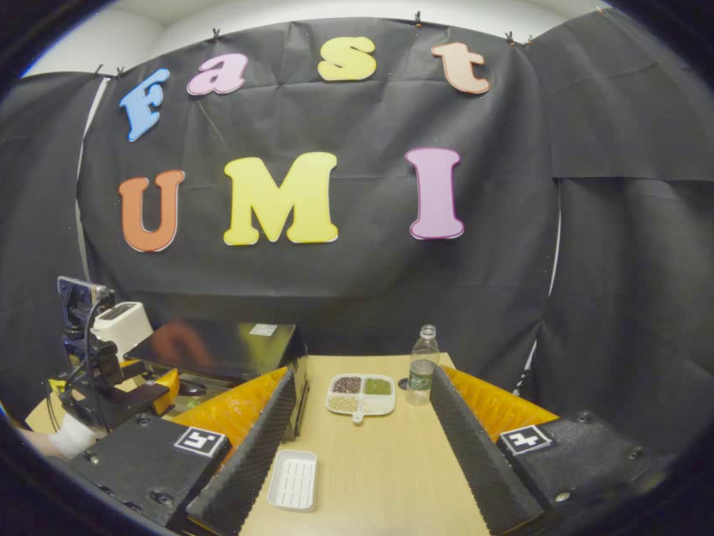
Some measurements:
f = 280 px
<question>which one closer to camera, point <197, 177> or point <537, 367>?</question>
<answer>Point <197, 177>.</answer>
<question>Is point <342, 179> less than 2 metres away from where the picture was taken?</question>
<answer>Yes.</answer>
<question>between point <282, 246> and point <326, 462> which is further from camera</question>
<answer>Point <282, 246>.</answer>
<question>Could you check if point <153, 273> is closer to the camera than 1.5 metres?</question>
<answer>Yes.</answer>
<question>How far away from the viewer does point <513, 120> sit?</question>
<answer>~0.660 metres.</answer>
